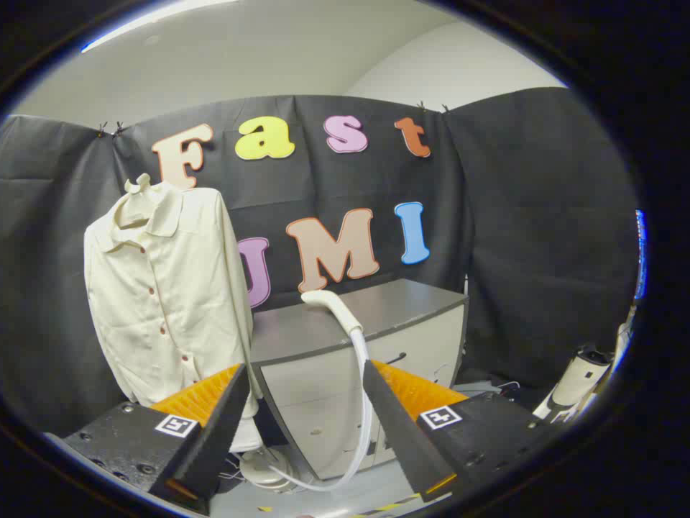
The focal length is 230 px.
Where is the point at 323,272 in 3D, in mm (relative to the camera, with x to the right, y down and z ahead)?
(-79, 56, 843)

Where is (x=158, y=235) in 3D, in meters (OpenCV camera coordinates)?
(-0.383, -0.061, 0.365)

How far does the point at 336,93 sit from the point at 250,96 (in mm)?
401

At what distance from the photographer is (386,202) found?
2.987 ft

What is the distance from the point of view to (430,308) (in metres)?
0.528

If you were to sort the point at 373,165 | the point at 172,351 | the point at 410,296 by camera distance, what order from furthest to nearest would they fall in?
the point at 373,165, the point at 410,296, the point at 172,351

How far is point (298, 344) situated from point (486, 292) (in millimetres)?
985

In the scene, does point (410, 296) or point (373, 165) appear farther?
point (373, 165)

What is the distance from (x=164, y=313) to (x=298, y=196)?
0.624m

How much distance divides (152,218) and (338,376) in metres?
0.552

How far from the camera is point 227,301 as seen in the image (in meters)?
0.421

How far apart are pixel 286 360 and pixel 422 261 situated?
2.521ft

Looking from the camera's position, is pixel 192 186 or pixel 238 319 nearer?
pixel 238 319

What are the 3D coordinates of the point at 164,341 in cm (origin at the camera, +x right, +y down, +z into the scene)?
(-38.0, 20.5, 35.3)

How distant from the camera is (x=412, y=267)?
96.7 centimetres

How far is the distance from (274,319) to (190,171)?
2.244 ft

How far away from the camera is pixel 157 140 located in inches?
22.95

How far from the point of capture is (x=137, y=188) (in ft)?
1.131

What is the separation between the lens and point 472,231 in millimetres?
1026

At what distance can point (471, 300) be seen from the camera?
42.44 inches

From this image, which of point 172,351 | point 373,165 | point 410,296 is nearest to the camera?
point 172,351

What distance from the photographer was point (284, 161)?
2.558 feet

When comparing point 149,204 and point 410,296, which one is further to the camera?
point 410,296
